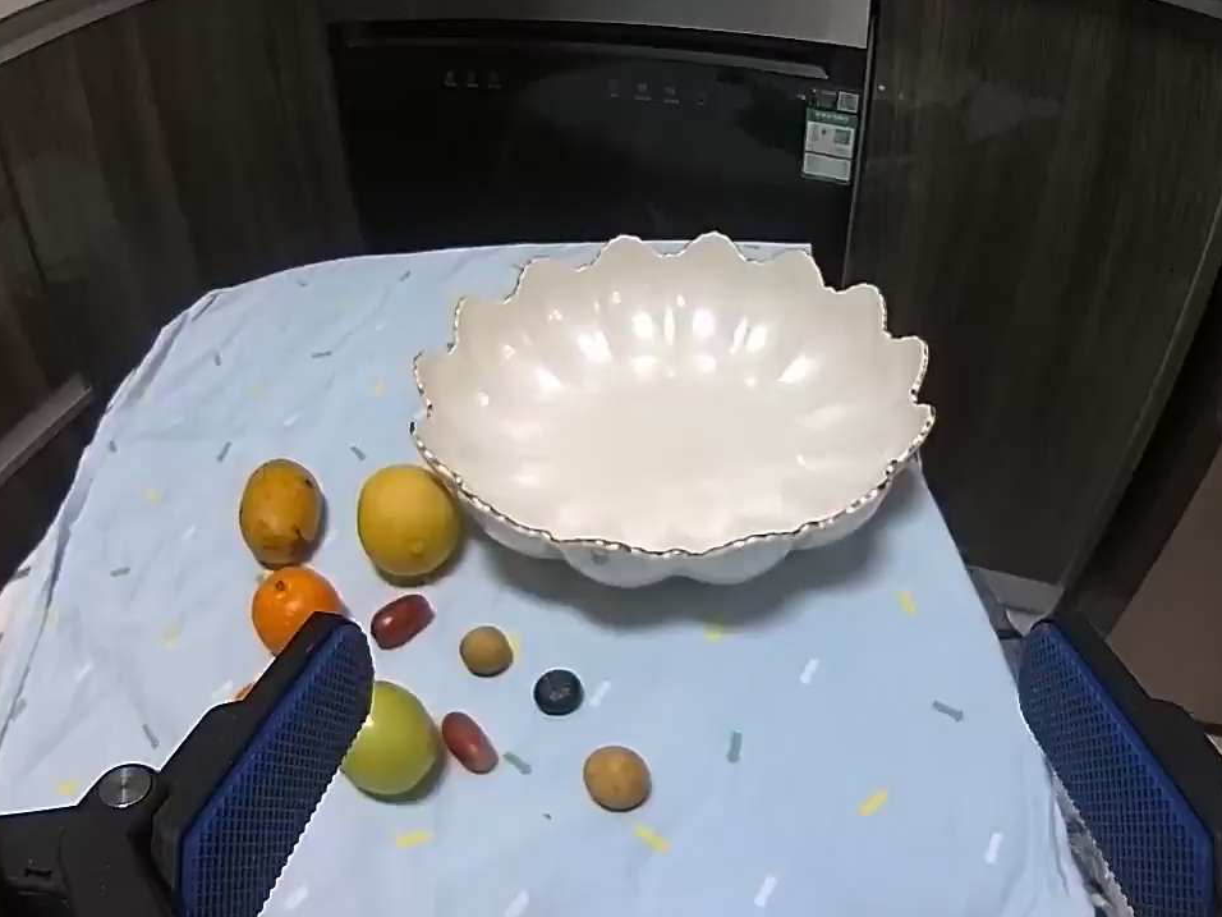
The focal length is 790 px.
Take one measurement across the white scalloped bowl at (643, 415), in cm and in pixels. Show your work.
Actual span ≈ 27.0 cm
Edges: (422, 413), (926, 406)
Span in the image = √((926 - 422)² + (413 - 406)²) = 504 px
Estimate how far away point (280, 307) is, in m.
0.586
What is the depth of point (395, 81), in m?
0.762
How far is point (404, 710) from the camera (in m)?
0.286
